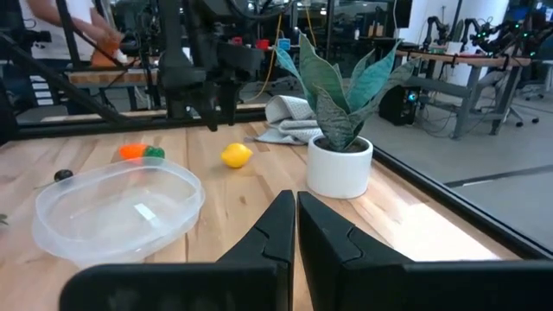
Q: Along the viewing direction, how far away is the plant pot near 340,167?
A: Approx. 408 millimeters
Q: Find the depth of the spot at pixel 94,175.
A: Approx. 387 millimeters
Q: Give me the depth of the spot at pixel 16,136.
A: Approx. 618 millimeters
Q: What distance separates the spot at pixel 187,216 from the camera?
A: Approx. 313 millimeters
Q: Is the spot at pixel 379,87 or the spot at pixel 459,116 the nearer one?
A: The spot at pixel 379,87
